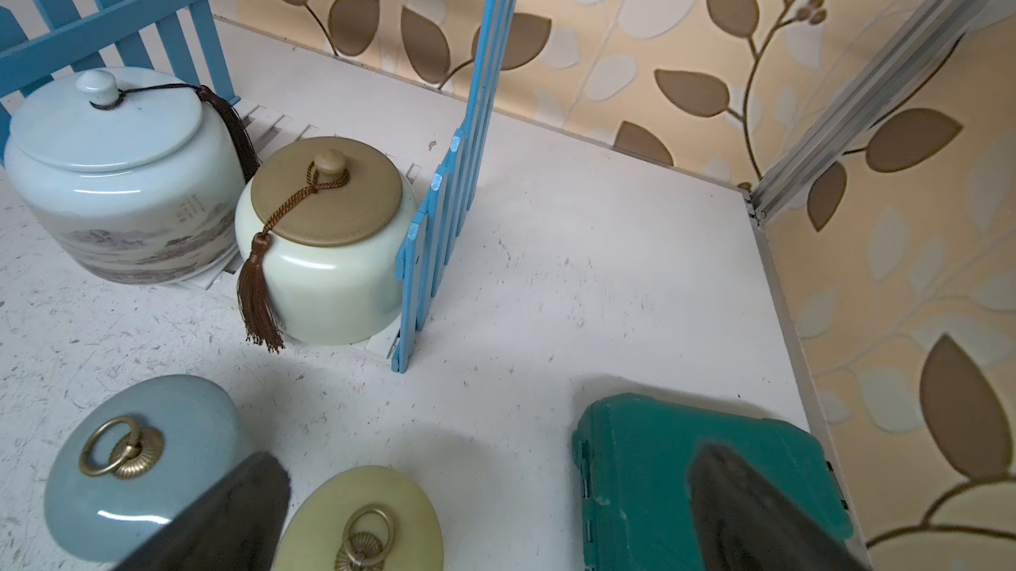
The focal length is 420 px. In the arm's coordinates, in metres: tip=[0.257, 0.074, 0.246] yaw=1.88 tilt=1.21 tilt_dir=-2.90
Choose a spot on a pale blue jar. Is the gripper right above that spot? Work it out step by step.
Pale blue jar: pixel (121, 175)
Where the gripper would land: (424, 566)
Gap right in the picture ≈ -0.209 m
Gap up in the picture ≈ 0.170 m
Picture right, in the arm's axes = (cos(yaw), sin(yaw)) = (cos(1.88), sin(1.88)) = (-0.304, 0.953)
Picture up, in the arm's axes = (-sin(yaw), cos(yaw)) = (-0.953, -0.304)
Move = gap right × picture right + gap up × picture up = -0.209 × (-0.304, 0.953) + 0.170 × (-0.953, -0.304) = (-0.098, -0.251) m
New position = tip + move = (0.257, 0.074) + (-0.098, -0.251) = (0.159, -0.177) m
Length of the move = √((-0.098)² + (-0.251)²) = 0.269 m
Lined up (within 0.02 m)? 0.269 ≥ 0.02, so no
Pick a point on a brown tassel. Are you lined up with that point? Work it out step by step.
Brown tassel: pixel (258, 296)
Where the gripper would land: (424, 566)
Gap right in the picture ≈ -0.122 m
Gap up in the picture ≈ 0.129 m
Picture right, in the arm's axes = (cos(yaw), sin(yaw)) = (cos(1.88), sin(1.88)) = (-0.304, 0.953)
Picture up, in the arm's axes = (-sin(yaw), cos(yaw)) = (-0.953, -0.304)
Move = gap right × picture right + gap up × picture up = -0.122 × (-0.304, 0.953) + 0.129 × (-0.953, -0.304) = (-0.086, -0.155) m
New position = tip + move = (0.257, 0.074) + (-0.086, -0.155) = (0.171, -0.081) m
Length of the move = √((-0.086)² + (-0.155)²) = 0.177 m
Lined up (within 0.02 m)? 0.177 ≥ 0.02, so no
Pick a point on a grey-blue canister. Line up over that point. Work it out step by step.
Grey-blue canister: pixel (132, 467)
Where the gripper would land: (424, 566)
Gap right in the picture ≈ -0.142 m
Gap up in the picture ≈ 0.030 m
Picture right, in the arm's axes = (cos(yaw), sin(yaw)) = (cos(1.88), sin(1.88)) = (-0.304, 0.953)
Picture up, in the arm's axes = (-sin(yaw), cos(yaw)) = (-0.953, -0.304)
Move = gap right × picture right + gap up × picture up = -0.142 × (-0.304, 0.953) + 0.030 × (-0.953, -0.304) = (0.015, -0.144) m
New position = tip + move = (0.257, 0.074) + (0.015, -0.144) = (0.272, -0.070) m
Length of the move = √(0.015² + (-0.144)²) = 0.145 m
Lined up to begin with (within 0.02 m)? 0.145 ≥ 0.02, so no
